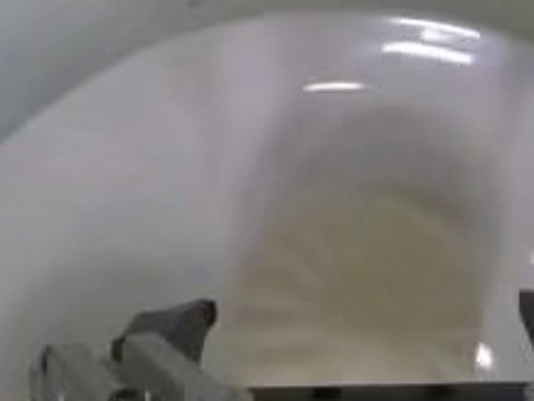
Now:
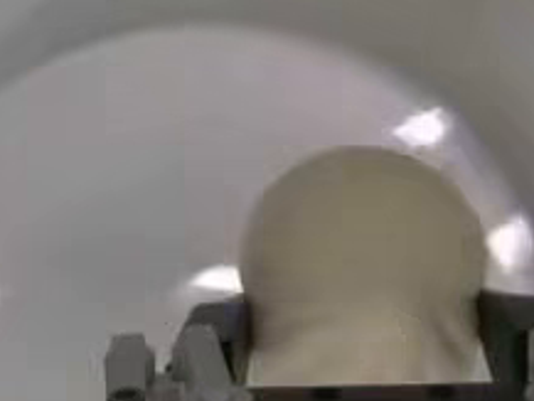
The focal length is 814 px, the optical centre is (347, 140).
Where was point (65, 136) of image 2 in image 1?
[25, 263]
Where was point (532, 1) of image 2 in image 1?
out of view
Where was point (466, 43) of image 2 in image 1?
out of view
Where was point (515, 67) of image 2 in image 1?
out of view
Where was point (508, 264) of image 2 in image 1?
out of view
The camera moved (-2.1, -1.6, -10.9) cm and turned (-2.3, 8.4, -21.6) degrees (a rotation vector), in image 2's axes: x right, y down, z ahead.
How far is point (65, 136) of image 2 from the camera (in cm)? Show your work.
Same point in image 1: (25, 263)
Lens distortion: small
With the camera's turn undone = (25, 263) rotated by (2.3, -8.4, 21.6) degrees = (-138, 79)
Disparity in x = -138 - 65 = -203 px
Pixels from centre = -138 - 347 = -485 px
Depth = (focal length * move right - pixels from centre * move ahead) / disparity = (814 * (-2.1) - (-485) * (-10.9)) / (-203) = (-1709.4 - 5286.5) / (-203) = -6995.9 / (-203) = 34.5 cm
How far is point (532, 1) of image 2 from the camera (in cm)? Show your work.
Same point in image 1: out of view, so can't triangulate
Depth ≈ 41.0 cm
